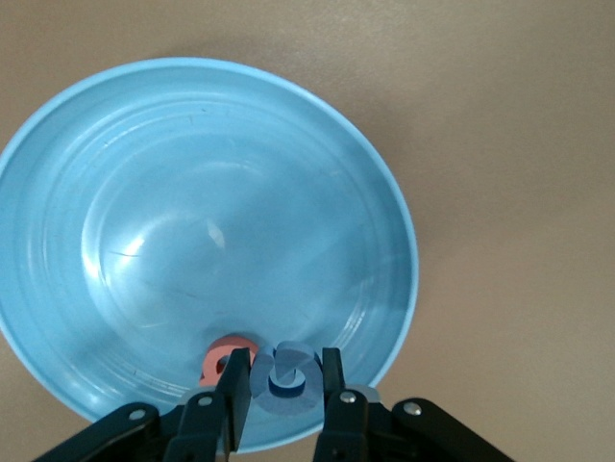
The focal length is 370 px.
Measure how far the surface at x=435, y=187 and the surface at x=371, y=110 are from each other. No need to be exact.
It comes to 5 centimeters.
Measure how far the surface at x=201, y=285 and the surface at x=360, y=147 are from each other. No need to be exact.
It comes to 11 centimeters.
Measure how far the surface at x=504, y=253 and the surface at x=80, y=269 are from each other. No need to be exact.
It comes to 22 centimeters.
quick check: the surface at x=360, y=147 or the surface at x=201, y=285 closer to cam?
That's the surface at x=360, y=147.
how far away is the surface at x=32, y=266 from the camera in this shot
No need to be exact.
The depth is 18 centimeters.
